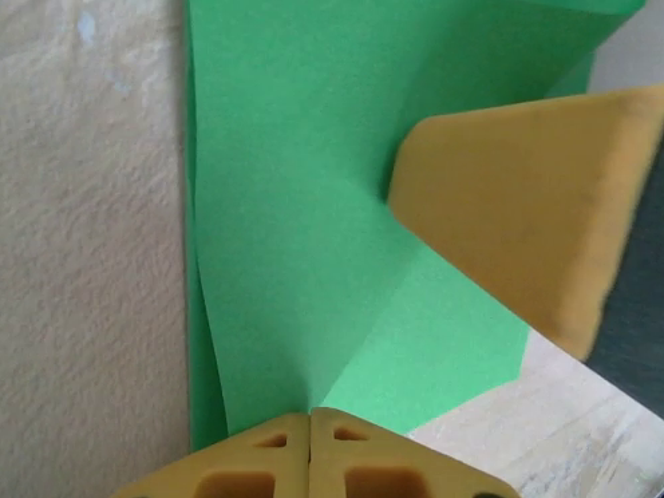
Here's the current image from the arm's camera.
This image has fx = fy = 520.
[INFO] closest to lens, the spot at pixel (236, 125) or the spot at pixel (505, 368): The spot at pixel (236, 125).
[INFO] closest to lens, the spot at pixel (158, 44) or the spot at pixel (561, 426): The spot at pixel (158, 44).
[INFO] estimated depth of the spot at pixel (246, 60): 0.069 m.
[INFO] the spot at pixel (249, 338) range from camera: 0.086 m.
[INFO] the spot at pixel (236, 125) distance from the spot at pixel (249, 338): 0.035 m.
[INFO] the spot at pixel (197, 210) distance from lens: 0.073 m.
